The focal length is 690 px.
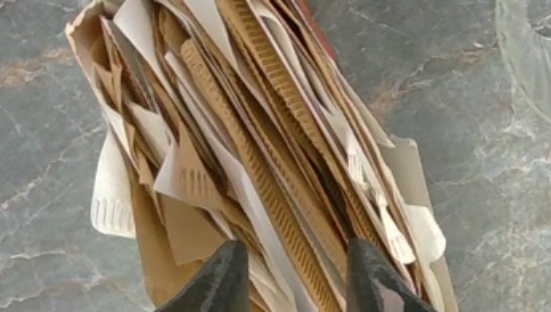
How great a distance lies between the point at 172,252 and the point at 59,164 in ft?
0.576

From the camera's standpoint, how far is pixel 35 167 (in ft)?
1.041

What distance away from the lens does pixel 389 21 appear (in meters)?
0.304

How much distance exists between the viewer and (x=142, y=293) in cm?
33.1

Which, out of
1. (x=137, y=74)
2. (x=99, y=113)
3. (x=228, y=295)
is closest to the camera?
(x=228, y=295)

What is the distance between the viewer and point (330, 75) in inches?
6.67

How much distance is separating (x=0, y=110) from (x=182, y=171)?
191 mm

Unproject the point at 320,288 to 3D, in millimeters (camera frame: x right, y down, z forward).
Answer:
(11, 33, 170)

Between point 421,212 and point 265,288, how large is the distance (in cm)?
4.4

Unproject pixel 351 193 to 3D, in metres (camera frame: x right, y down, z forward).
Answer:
(0.019, 0.009, 0.169)

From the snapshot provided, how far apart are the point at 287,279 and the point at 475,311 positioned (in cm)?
19.7

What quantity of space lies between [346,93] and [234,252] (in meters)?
0.059

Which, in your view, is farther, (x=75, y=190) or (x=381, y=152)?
(x=75, y=190)

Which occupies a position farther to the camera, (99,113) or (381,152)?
(99,113)

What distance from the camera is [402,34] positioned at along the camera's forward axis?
30.6 centimetres

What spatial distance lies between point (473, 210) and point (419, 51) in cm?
8.0

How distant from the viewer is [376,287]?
0.361ft

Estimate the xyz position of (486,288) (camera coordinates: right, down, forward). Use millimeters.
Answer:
(104, 65, 333)

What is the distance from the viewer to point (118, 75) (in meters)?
0.155

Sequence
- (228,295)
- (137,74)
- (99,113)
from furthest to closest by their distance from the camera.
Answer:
(99,113) → (137,74) → (228,295)

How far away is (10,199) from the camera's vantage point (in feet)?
1.050

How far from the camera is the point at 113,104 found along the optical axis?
6.20 inches
